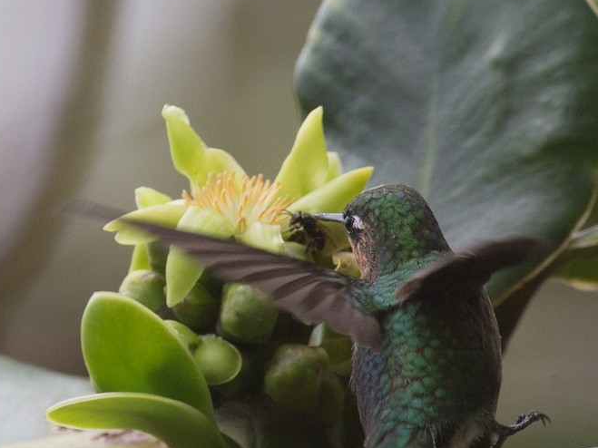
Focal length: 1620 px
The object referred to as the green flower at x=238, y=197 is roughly 0.059 metres long.
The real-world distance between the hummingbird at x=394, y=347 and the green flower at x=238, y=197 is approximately 0.054 metres.
